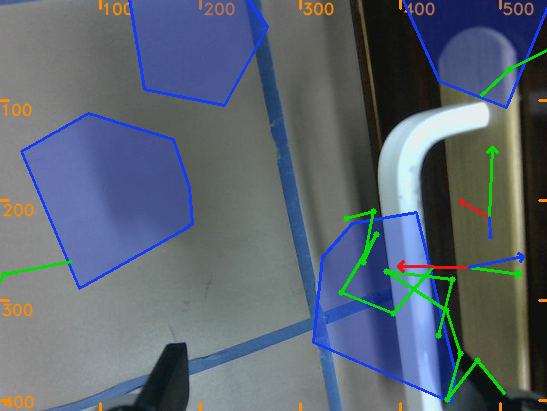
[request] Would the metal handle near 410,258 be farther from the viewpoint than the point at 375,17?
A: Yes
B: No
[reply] B
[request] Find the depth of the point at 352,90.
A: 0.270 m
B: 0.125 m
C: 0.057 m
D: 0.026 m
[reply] A
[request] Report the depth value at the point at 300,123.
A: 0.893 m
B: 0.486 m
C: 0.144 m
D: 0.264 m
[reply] D
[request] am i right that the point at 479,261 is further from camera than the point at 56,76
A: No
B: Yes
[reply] A
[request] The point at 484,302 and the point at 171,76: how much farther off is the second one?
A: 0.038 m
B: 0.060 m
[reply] B
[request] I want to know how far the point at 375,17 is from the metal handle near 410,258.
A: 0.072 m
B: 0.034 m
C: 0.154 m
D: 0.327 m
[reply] C
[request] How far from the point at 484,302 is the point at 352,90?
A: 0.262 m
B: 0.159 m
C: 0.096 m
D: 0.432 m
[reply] B
